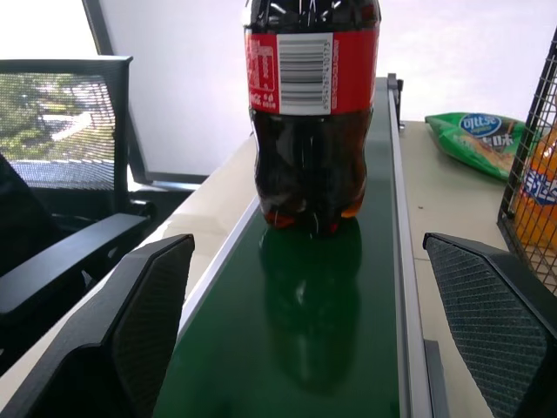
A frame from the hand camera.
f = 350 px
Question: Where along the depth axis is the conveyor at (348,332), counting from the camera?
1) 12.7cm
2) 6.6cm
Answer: 1

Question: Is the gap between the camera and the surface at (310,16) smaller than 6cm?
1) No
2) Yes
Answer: 1

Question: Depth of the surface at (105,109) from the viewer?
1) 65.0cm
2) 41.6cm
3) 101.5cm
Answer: 1

